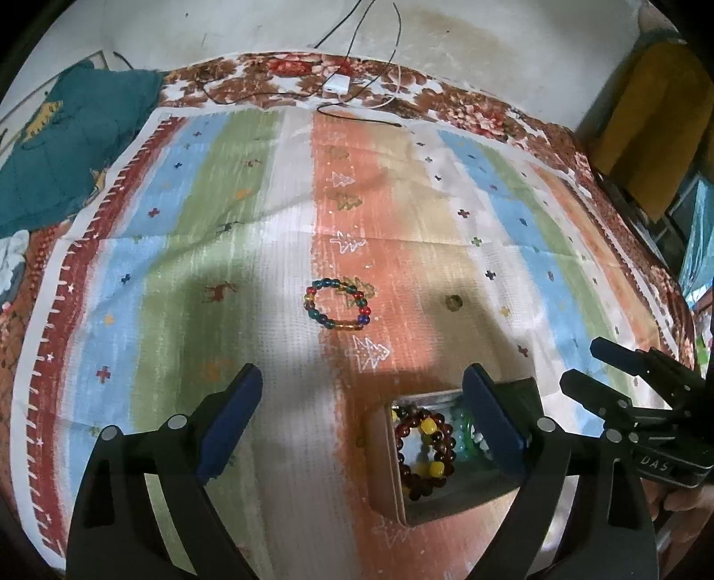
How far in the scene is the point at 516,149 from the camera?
0.696 meters

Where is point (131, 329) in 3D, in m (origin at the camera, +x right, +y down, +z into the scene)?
(-0.231, 0.034, 0.201)

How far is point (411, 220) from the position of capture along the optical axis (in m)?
0.368

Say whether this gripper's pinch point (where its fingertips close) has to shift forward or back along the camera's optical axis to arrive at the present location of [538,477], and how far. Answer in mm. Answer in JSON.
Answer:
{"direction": "back", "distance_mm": 84}

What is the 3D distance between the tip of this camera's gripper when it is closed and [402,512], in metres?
0.100

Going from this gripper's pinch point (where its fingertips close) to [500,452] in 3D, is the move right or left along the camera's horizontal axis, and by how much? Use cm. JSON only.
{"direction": "right", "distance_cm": 4.6}

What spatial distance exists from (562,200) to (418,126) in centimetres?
46.1

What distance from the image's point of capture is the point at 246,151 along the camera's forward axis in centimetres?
38.4

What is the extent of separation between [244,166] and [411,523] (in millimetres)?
466

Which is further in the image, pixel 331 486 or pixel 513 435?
pixel 331 486

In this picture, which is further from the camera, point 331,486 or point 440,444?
point 440,444

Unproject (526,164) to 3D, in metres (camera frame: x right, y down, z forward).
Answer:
(0.501, -0.395, 0.657)

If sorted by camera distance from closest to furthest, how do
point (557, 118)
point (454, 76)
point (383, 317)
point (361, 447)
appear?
point (361, 447) → point (383, 317) → point (454, 76) → point (557, 118)

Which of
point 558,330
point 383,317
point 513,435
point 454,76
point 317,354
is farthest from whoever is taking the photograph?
point 454,76

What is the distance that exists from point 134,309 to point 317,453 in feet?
0.752

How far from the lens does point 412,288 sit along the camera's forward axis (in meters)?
0.306

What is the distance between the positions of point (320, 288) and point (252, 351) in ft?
0.309

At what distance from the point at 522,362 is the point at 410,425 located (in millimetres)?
162

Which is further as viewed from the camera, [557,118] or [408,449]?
[557,118]

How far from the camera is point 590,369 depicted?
297 mm

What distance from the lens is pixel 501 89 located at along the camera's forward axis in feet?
2.496

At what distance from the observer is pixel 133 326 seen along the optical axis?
203 mm

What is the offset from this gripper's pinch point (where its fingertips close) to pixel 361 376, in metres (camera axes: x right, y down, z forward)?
(0.000, 0.038, 0.106)

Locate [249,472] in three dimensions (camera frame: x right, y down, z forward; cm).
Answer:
(-8.6, 13.5, 16.4)

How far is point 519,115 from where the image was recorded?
0.800m

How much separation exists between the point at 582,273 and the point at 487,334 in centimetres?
34.0

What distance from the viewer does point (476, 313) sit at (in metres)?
0.307
